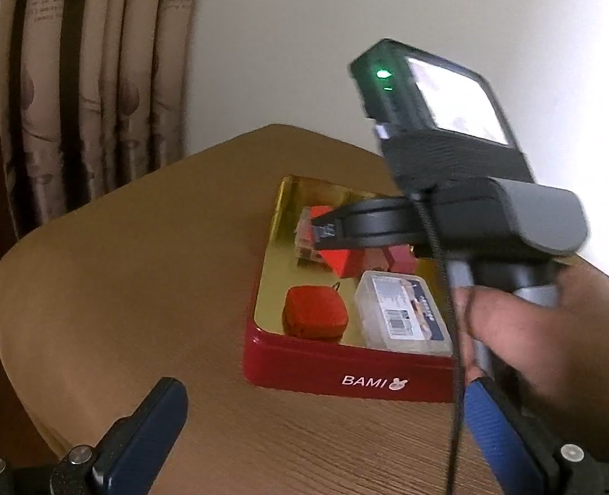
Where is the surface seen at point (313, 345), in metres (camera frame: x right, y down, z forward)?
(0.005, 0.060, 0.208)

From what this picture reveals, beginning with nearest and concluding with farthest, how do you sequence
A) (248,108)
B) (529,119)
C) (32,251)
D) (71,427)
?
(71,427) → (32,251) → (529,119) → (248,108)

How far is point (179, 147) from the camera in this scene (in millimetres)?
881

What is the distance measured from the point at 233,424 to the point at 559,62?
0.72m

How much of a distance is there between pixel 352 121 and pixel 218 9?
44.7 centimetres

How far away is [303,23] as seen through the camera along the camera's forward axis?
633 mm

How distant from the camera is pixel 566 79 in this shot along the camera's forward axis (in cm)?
44.6

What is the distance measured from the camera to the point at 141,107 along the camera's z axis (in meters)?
0.73

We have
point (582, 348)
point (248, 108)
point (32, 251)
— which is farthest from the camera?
point (248, 108)

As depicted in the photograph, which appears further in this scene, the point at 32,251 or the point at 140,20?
the point at 140,20

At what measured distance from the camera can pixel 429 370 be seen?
0.22m

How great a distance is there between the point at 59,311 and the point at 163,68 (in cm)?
68.8

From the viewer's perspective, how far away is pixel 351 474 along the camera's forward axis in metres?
0.20

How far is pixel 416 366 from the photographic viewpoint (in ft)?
0.71

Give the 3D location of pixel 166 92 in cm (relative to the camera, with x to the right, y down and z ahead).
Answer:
(-34.5, -38.8, 76.0)

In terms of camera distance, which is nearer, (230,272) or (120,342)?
(120,342)

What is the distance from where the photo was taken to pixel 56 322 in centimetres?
23.9

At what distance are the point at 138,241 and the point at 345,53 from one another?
547 mm

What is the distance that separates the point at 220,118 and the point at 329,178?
42.8 centimetres

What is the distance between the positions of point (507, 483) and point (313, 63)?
755 mm

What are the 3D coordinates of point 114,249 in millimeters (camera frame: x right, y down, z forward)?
(-193, -2, 319)

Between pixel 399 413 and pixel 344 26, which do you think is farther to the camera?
pixel 344 26

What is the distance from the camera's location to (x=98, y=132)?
66.2cm
